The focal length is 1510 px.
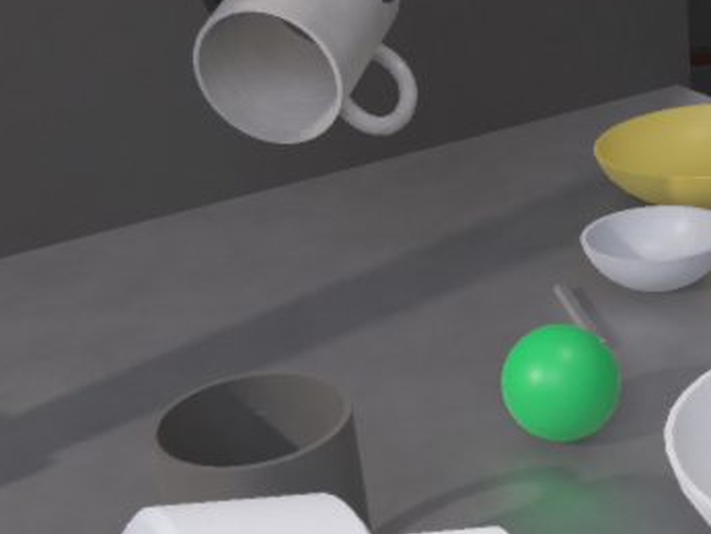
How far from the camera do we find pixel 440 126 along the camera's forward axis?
1.188m

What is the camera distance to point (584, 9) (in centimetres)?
119.8

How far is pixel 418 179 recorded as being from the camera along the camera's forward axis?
1127 millimetres

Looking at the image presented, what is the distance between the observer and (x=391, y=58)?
87.8 cm

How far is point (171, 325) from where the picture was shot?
94.2cm

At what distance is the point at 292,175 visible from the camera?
1.158 m

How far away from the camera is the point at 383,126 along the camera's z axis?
0.842 meters

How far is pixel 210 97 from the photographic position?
0.844 meters
